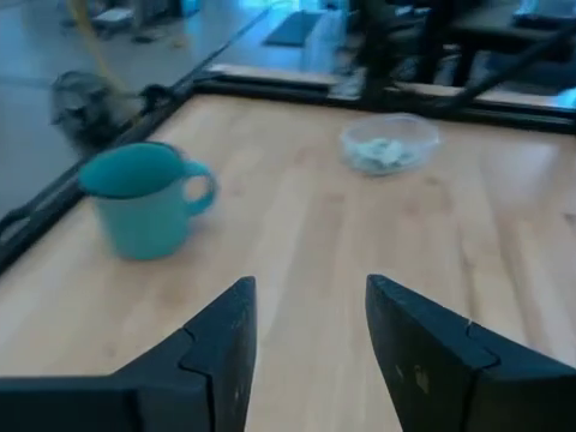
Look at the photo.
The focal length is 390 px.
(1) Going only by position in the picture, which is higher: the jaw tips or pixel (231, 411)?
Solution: the jaw tips
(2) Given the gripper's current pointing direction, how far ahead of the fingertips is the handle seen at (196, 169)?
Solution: 341 millimetres
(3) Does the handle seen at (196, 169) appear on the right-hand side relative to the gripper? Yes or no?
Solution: no
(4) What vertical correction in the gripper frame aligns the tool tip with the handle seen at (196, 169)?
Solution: down: 43 millimetres
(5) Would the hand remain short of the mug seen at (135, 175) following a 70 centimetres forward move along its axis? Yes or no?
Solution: no
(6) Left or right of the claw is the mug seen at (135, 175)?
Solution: left
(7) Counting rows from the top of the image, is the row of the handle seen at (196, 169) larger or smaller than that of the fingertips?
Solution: smaller
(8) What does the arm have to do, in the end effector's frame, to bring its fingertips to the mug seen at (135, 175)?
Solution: left: 175 millimetres / down: 53 millimetres / forward: 352 millimetres
